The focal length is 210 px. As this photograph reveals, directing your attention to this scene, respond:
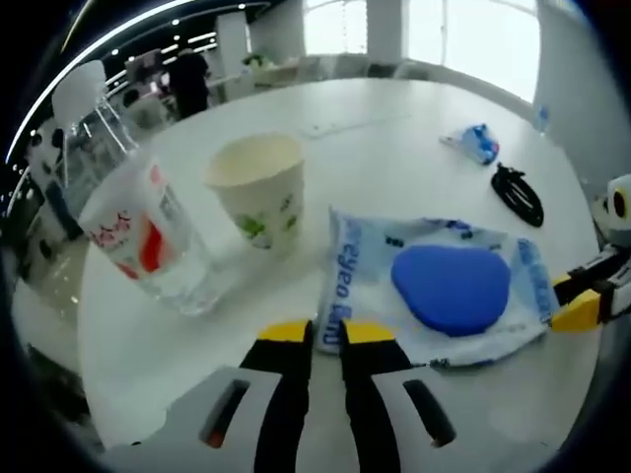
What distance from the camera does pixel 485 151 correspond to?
278mm

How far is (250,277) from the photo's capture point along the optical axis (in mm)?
153

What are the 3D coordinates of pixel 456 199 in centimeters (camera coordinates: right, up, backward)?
(15.5, 3.6, -20.8)

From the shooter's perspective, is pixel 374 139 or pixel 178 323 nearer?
pixel 178 323

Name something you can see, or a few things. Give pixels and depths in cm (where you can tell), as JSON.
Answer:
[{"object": "white table", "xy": [395, 128], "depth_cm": 34.9}, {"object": "clear plastic bag", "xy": [444, 286]}, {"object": "tilted water bottle", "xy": [138, 236]}, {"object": "paper cup", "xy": [258, 187], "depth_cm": 10.7}]

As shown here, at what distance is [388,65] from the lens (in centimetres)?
171.6

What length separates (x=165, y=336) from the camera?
11.4 centimetres

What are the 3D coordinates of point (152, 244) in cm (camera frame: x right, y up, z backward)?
(-8.3, -0.7, -7.5)

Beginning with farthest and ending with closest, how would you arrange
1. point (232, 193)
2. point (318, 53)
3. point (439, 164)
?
1. point (318, 53)
2. point (439, 164)
3. point (232, 193)

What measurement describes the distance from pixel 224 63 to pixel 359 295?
5.488m

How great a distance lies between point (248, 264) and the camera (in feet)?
0.527

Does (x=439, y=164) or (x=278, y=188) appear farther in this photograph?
(x=439, y=164)

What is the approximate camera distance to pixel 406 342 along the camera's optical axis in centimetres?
10.6

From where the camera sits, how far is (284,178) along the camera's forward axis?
0.113m

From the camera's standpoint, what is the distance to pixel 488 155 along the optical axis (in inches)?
10.70

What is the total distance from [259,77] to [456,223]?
10.772ft

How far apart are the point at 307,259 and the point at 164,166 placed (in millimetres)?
374

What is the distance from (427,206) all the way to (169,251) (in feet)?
0.729
